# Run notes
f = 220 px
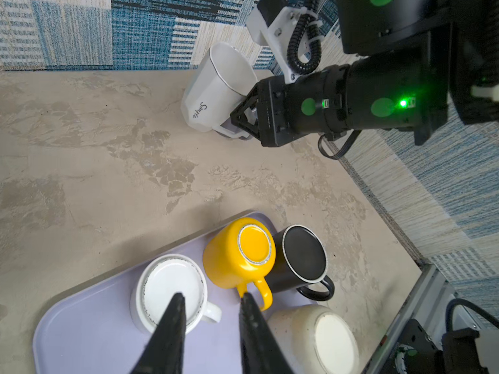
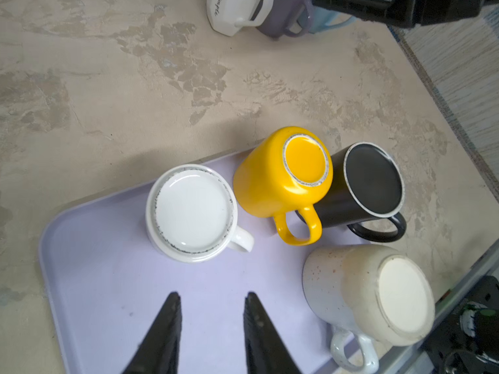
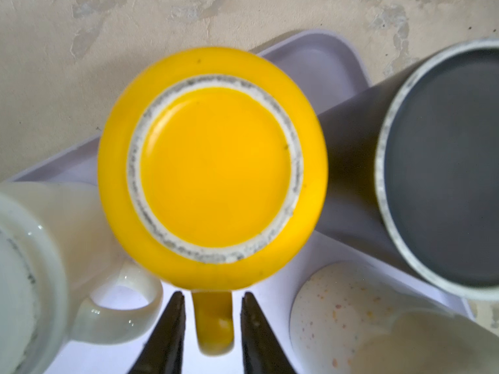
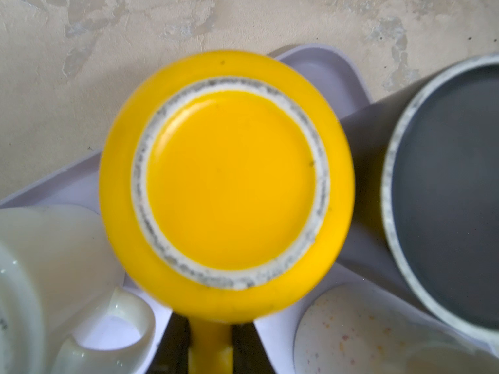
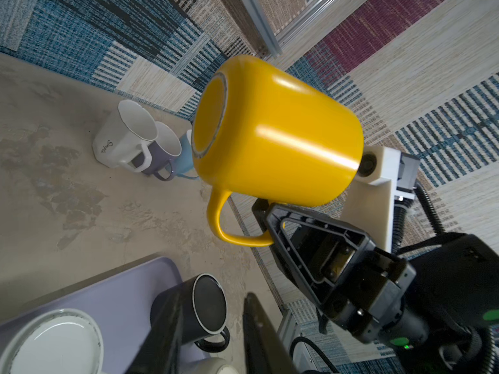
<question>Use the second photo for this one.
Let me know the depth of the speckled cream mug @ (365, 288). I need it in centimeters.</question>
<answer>22.8 cm.</answer>
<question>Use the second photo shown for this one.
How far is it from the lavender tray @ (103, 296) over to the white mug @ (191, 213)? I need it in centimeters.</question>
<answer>13.0 cm.</answer>
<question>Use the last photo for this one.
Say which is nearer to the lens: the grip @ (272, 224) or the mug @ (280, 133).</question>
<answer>The mug.</answer>
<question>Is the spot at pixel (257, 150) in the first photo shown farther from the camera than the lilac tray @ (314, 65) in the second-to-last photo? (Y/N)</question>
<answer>Y.</answer>
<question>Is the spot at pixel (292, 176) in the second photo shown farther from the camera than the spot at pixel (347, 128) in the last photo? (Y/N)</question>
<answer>Y.</answer>
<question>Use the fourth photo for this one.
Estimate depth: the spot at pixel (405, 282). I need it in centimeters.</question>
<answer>7.1 cm.</answer>
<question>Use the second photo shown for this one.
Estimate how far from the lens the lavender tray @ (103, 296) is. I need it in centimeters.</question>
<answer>20.6 cm.</answer>
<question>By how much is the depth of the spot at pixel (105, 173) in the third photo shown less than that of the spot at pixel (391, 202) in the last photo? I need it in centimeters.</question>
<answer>14.8 cm.</answer>
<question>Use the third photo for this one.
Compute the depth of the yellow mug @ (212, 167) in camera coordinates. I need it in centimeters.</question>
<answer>6.1 cm.</answer>
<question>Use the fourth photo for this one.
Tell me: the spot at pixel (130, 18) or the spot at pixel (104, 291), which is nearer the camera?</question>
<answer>The spot at pixel (104, 291).</answer>
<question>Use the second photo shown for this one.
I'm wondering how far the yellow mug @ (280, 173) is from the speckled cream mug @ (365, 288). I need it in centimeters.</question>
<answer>12.8 cm.</answer>
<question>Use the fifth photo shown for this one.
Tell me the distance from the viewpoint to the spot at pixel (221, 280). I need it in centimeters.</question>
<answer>54.0 cm.</answer>
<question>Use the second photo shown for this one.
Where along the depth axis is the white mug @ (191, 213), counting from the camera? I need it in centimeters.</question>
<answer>18.5 cm.</answer>
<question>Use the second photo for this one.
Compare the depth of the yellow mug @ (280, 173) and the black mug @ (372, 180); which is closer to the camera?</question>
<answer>The yellow mug.</answer>
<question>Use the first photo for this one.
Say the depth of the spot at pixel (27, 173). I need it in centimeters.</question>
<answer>27.9 cm.</answer>
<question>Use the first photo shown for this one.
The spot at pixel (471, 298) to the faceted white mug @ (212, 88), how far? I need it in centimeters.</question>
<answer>78.1 cm.</answer>
